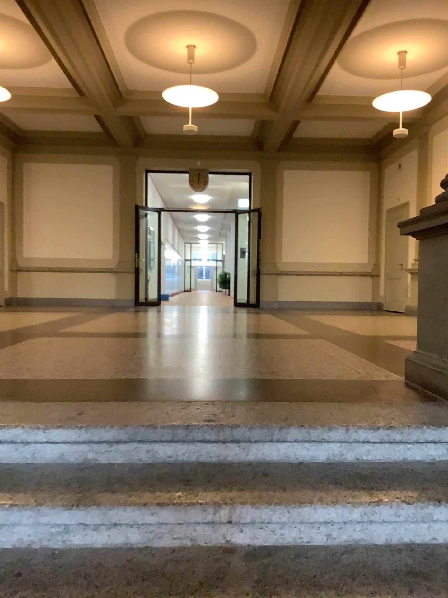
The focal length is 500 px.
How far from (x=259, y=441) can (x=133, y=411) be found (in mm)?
539

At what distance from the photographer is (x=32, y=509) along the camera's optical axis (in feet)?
5.20

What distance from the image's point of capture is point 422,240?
8.38 ft

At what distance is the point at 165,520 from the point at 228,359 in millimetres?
1769

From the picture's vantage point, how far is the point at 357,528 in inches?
64.4

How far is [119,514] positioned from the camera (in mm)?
1587

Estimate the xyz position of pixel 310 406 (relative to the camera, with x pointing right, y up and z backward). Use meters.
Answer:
(0.38, -0.50, -2.18)

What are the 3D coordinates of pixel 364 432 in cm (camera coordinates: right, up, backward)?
(56, -55, -197)

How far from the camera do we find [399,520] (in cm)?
163

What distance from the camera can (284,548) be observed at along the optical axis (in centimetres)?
159

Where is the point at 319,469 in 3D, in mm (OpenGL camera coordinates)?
(360, -659, -1857)

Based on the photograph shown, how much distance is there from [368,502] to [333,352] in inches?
80.1

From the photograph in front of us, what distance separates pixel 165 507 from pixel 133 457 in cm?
35

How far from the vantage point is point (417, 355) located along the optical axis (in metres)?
2.62

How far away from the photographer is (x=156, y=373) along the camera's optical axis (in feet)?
9.43

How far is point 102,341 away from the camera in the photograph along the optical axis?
404cm

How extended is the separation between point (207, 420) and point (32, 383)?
1.12m

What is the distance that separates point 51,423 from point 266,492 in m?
0.87
